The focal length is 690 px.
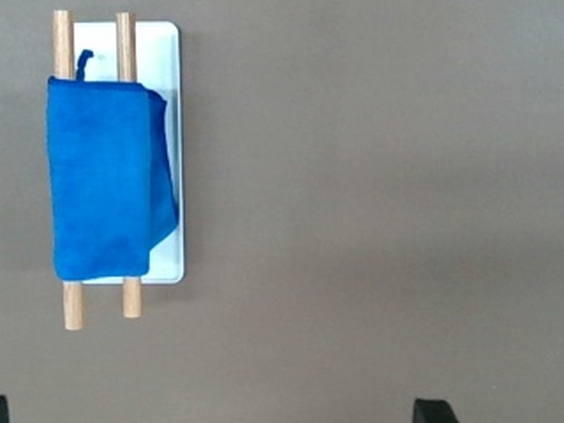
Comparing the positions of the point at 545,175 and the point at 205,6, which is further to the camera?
the point at 545,175

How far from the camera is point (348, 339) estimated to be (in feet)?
2.19

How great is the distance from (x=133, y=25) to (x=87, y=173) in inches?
4.66

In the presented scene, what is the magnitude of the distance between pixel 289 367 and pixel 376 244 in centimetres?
14.7

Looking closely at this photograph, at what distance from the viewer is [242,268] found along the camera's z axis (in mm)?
653

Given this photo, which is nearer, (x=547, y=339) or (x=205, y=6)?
(x=205, y=6)

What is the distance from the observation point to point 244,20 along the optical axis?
61.5 cm

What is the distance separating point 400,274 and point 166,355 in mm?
239

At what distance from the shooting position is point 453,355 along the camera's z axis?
676 millimetres

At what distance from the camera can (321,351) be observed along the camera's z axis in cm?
67.0

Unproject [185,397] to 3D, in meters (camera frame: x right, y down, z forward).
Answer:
(-0.094, 0.181, 0.672)

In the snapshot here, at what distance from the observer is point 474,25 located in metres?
0.62

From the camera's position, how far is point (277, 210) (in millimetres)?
645

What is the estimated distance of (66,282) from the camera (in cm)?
52.0

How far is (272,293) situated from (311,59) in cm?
22.4

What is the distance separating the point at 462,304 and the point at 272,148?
0.24 metres

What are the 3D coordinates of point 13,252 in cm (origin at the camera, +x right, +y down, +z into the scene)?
(-25.6, 3.9, 64.2)

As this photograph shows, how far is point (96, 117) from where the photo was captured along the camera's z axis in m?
0.49

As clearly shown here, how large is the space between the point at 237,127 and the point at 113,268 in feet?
0.61

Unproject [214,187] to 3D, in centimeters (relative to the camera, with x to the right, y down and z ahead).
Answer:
(-6.4, -2.3, 63.9)

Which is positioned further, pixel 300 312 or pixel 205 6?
pixel 300 312
